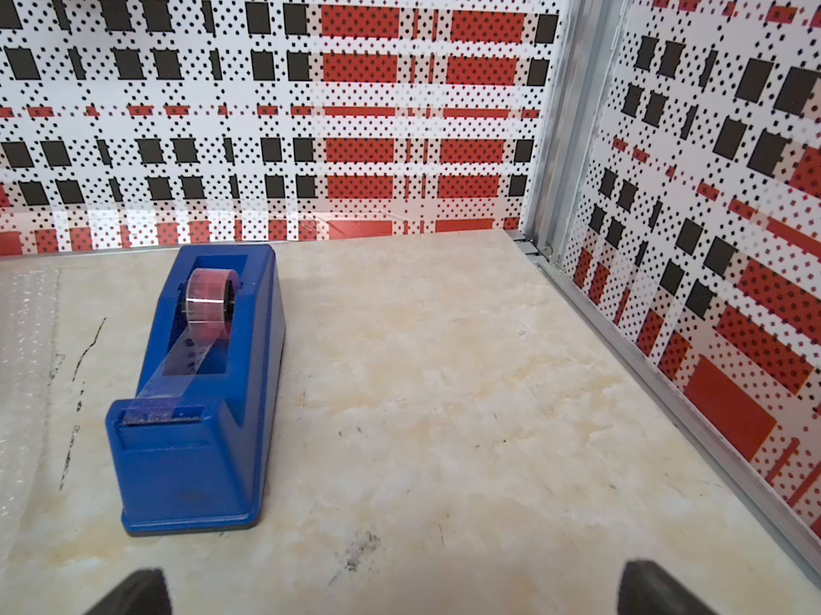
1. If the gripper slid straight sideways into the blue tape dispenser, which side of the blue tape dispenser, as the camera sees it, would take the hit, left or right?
right
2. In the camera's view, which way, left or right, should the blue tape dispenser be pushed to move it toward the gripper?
right
